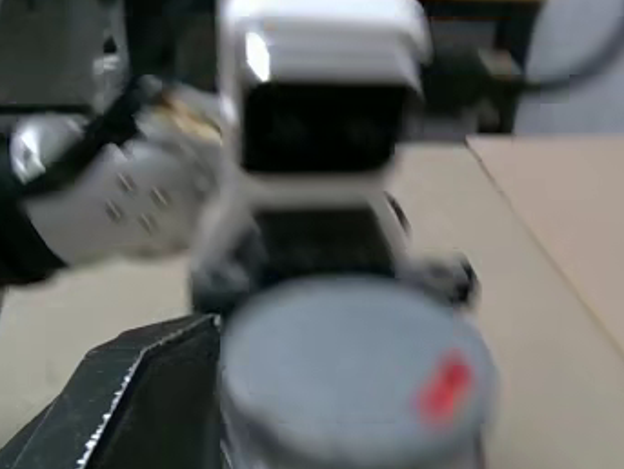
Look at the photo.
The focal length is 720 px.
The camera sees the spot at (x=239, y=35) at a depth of 0.17 m.
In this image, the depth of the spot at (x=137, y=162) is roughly 0.26 m.
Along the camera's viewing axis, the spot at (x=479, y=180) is 0.66 m out.
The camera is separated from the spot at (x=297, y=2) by 0.17 m.
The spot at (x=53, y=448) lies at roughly 0.07 m from the camera.
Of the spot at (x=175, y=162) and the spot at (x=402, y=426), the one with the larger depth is the spot at (x=175, y=162).
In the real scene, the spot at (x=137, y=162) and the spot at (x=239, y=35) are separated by 0.11 m, point to point.
